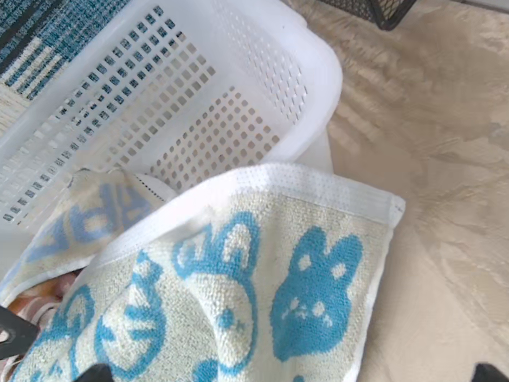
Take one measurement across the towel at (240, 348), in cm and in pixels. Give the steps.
Real size ≈ 16.3 cm
Opposite edges: (62, 302), (355, 379)
Size in the image = √((355 − 62)² + (379 − 302)²) = 303 px
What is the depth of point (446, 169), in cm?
24.1
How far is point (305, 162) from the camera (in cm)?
18.0
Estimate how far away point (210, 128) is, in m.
0.37
